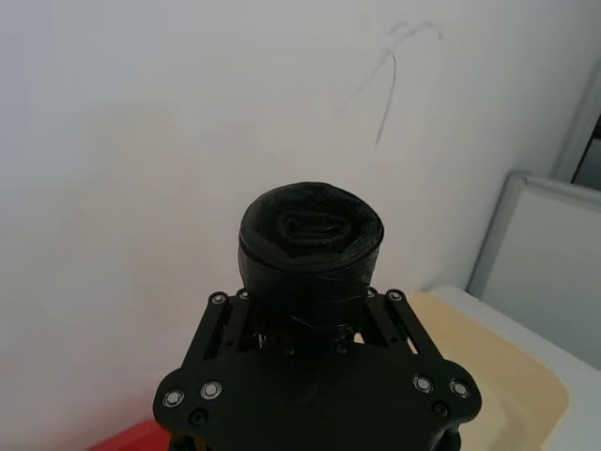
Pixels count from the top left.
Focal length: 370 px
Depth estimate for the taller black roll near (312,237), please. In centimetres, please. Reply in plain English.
The taller black roll near (312,237) is at a depth of 13.1 centimetres.
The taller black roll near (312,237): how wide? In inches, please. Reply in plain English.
Edge to edge, the taller black roll near (312,237) spans 2.0 inches.
